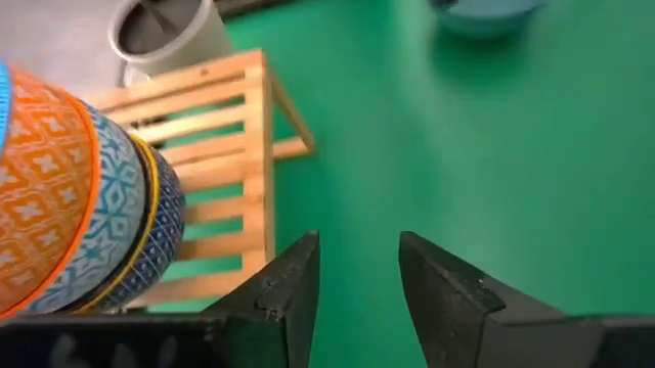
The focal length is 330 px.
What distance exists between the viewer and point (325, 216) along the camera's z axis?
1.311ft

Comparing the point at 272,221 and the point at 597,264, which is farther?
the point at 597,264

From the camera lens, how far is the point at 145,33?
0.401m

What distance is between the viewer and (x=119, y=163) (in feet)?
0.563

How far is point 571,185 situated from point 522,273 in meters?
0.108

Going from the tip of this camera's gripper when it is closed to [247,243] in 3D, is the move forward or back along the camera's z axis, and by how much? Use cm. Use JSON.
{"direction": "forward", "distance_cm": 12.0}

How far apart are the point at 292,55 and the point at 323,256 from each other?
0.984 ft

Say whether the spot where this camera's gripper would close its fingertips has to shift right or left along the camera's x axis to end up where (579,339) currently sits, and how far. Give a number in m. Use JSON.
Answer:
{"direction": "right", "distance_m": 0.019}

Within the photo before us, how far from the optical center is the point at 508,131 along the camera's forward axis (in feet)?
1.239

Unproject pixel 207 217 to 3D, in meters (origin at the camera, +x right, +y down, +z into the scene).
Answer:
(-0.091, 0.022, 0.245)

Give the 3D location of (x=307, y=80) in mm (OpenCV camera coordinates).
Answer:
(-32, -152, 471)

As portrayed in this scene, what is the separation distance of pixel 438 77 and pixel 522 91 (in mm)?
99

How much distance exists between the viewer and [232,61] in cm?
28.8

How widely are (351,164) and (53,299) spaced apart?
314 millimetres

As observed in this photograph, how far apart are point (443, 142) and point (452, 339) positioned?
1.151ft

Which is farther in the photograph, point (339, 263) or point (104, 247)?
point (339, 263)

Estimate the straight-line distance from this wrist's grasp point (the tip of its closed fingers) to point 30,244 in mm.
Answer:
135

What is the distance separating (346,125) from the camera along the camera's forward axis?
43.2 cm

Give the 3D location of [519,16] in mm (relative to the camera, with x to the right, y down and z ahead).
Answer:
(207, -187, 358)

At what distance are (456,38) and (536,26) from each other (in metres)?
0.095

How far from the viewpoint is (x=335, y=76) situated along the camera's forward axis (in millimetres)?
461

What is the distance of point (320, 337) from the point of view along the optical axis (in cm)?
35.9

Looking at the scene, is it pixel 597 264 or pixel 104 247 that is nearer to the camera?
pixel 104 247

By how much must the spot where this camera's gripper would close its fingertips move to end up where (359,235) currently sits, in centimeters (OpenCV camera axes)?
(2.4, 3.6, 27.3)

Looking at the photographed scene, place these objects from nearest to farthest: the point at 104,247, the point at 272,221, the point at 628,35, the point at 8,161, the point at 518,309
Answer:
the point at 518,309, the point at 8,161, the point at 104,247, the point at 272,221, the point at 628,35

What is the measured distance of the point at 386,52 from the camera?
1.483ft

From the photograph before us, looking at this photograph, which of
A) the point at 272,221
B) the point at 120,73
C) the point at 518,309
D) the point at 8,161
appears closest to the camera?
the point at 518,309
